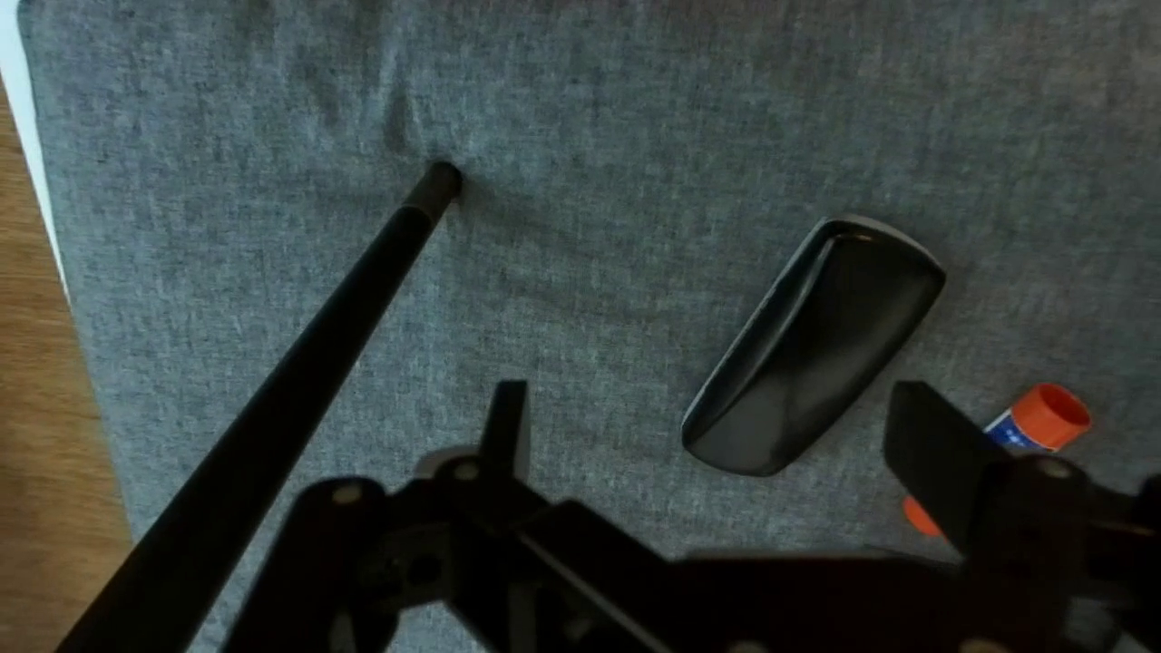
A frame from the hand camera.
Longest side of the glossy oblong case — how long? Roughly is fine.
~151 mm
Ignore everything else; how wide is the glossy oblong case? Roughly is fine.
~65 mm
How far does the glossy oblong case lie from the point of view of this shot? Roughly is fine.
~309 mm
I want to know how far the orange-capped glue stick is from the camera. Roughly is fine.
~303 mm
I'm wondering how far the orange-capped glue stick at pixel (x=1043, y=422) is from the glossy oblong case at pixel (x=812, y=353). Roughly is fine.
~108 mm
